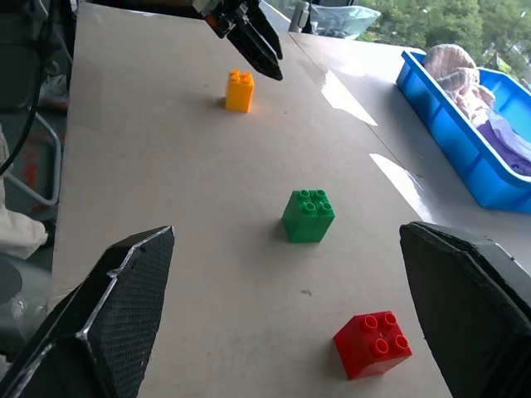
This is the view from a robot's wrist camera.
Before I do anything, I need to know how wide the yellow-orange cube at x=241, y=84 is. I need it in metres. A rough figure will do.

0.03

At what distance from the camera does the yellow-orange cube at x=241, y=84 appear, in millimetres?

376

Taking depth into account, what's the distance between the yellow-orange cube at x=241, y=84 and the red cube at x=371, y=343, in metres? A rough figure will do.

0.30

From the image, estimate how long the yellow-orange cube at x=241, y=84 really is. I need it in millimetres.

45

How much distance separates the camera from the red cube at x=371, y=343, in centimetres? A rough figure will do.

20

